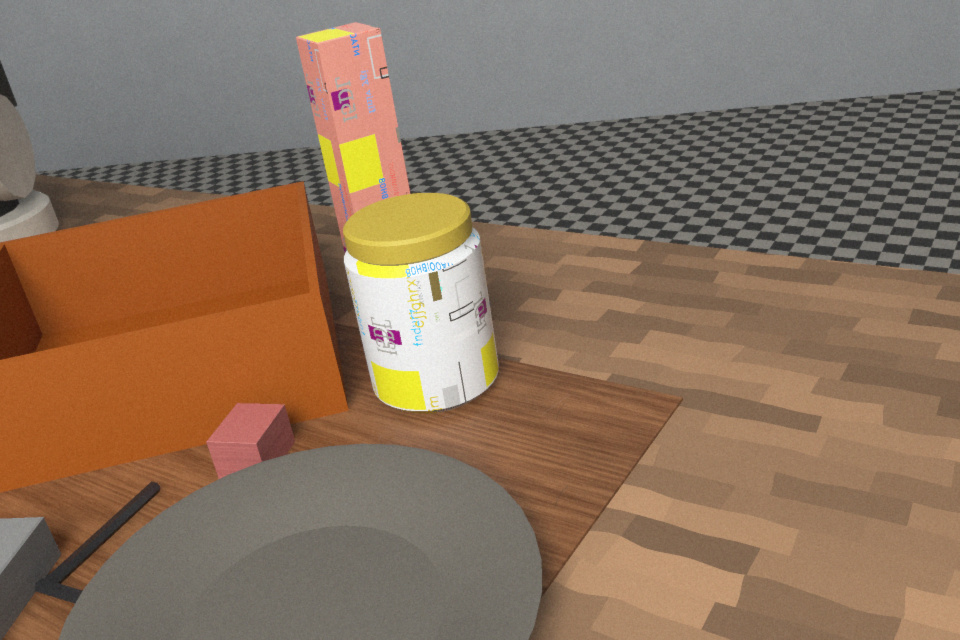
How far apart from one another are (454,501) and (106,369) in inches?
8.67

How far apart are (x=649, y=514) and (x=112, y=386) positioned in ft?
1.02

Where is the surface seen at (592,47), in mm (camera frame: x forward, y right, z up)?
(3119, 384, 929)

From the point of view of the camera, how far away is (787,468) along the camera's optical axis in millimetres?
470

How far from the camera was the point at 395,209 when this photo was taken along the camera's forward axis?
0.54m

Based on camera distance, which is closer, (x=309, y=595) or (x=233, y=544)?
(x=309, y=595)

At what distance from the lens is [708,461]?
48.3 cm

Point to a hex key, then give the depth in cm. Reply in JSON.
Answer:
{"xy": [91, 547], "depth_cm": 48.0}

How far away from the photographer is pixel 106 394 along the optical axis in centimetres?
53.0

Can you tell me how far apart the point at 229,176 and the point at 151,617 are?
300.2 cm

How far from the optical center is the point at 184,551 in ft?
1.49

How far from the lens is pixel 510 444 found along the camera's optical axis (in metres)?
0.52

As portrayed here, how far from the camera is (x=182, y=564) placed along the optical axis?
17.71 inches

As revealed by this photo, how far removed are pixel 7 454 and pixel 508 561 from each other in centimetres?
31.4

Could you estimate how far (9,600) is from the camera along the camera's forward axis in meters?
0.44

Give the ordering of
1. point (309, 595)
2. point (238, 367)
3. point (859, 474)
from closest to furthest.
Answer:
point (309, 595)
point (859, 474)
point (238, 367)

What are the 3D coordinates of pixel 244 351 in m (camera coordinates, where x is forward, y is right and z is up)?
(0.536, -0.138, -0.018)

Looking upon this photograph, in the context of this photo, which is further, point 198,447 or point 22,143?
point 22,143
